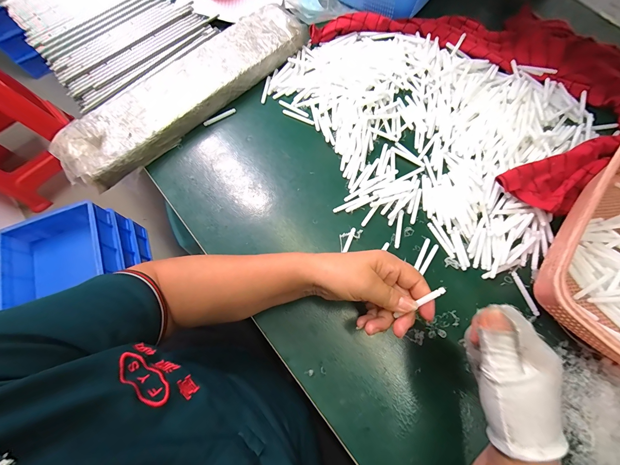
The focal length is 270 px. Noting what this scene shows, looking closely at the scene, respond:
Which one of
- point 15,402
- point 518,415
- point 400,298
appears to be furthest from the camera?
point 400,298

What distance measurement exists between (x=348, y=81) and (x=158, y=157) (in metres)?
0.344

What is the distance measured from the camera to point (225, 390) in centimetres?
26.5

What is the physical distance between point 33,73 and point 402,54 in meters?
1.989

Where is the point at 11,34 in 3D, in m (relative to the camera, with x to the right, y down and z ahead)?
(-1.381, -0.914, 1.249)

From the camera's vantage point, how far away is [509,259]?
37.1cm

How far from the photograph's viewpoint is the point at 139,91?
443 millimetres

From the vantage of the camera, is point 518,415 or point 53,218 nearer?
point 518,415

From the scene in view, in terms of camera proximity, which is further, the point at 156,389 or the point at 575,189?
the point at 575,189

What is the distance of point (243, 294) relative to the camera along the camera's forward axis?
0.307 m

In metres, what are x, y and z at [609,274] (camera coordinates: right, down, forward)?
(0.385, 0.054, 0.346)

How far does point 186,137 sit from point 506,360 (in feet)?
1.672

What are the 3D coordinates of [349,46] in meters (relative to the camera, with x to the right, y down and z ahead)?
(0.074, -0.344, 0.500)

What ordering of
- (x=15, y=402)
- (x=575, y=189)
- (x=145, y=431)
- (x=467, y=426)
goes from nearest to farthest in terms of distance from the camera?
(x=15, y=402)
(x=145, y=431)
(x=467, y=426)
(x=575, y=189)

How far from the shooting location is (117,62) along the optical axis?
45.7 cm

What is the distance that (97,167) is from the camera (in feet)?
1.282

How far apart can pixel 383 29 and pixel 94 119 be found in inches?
20.53

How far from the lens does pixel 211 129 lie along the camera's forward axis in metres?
0.464

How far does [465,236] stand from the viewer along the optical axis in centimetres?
38.4

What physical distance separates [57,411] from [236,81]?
1.532ft

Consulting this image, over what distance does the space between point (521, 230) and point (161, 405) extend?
18.49 inches

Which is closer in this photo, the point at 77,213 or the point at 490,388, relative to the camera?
the point at 490,388

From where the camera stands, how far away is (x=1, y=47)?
1.263m
